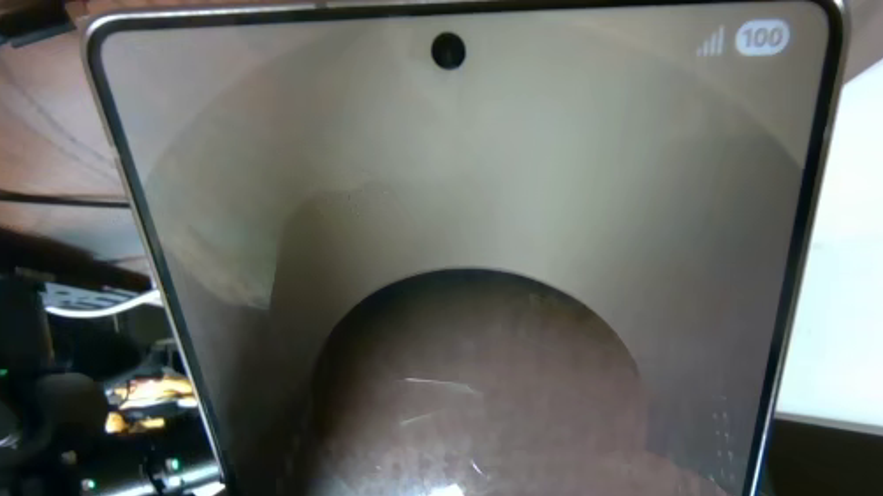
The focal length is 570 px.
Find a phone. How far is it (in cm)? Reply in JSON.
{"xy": [472, 194], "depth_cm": 6.9}
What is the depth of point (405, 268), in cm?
7.4
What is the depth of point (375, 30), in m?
0.062
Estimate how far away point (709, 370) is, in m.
0.078
